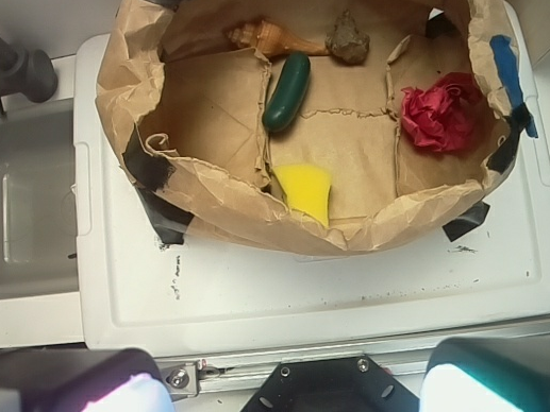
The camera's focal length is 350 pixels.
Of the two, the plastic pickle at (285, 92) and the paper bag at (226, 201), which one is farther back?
The plastic pickle
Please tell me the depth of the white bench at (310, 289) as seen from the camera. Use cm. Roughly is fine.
~28 centimeters
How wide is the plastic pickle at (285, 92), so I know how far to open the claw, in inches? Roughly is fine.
~1 inch
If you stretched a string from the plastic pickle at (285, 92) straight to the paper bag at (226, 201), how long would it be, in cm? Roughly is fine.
~15 centimeters
